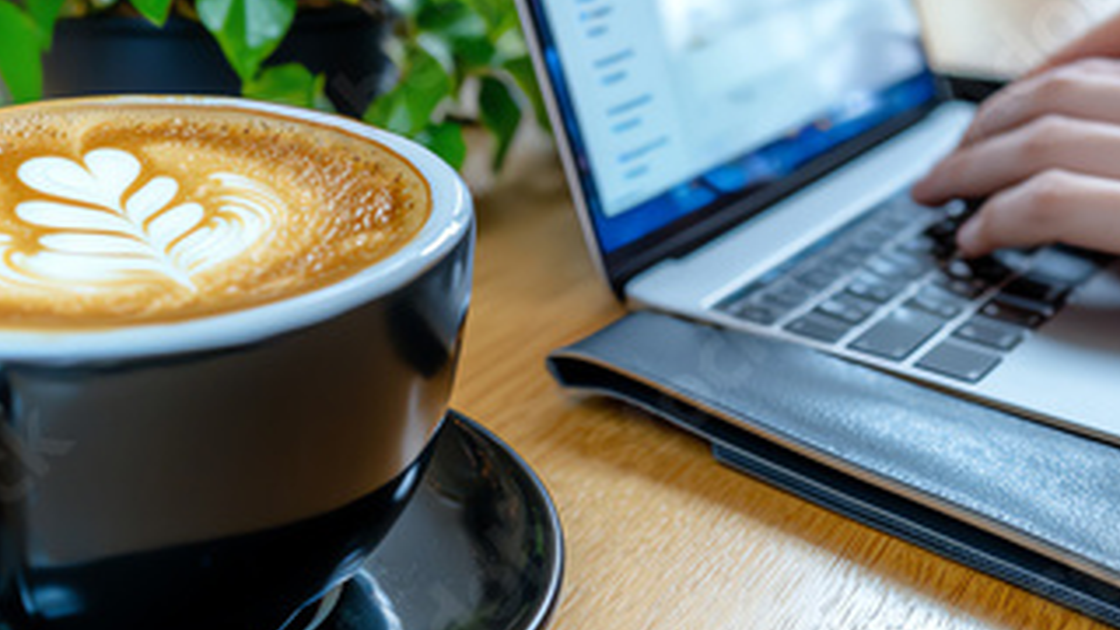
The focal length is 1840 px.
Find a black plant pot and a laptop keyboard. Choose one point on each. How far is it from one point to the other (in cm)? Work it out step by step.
Black plant pot: pixel (204, 64), depth ~ 55.3 cm
Laptop keyboard: pixel (915, 292), depth ~ 52.5 cm
Difference in the image plane ~ 21.6 cm
Depth difference = 55.3 - 52.5 = 2.8 cm
Distance = sqrt(difference in the image plane**2 + depth difference**2) = sqrt(21.6**2 + 2.8**2) = 21.8 cm
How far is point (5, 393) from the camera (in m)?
0.339
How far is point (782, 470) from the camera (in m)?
0.445
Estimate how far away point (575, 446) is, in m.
0.466
